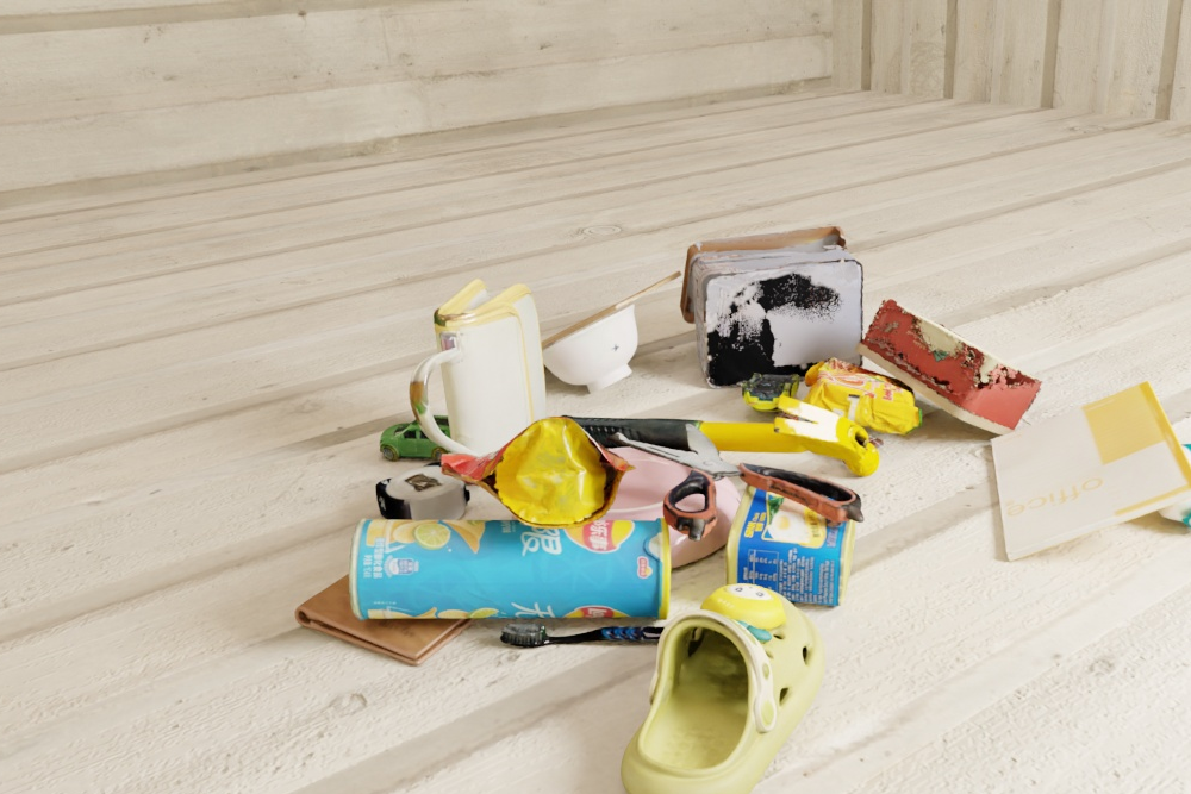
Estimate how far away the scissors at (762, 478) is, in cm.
80.9
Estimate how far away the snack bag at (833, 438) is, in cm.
101.1
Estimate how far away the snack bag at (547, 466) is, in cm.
79.6
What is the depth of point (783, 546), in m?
0.770
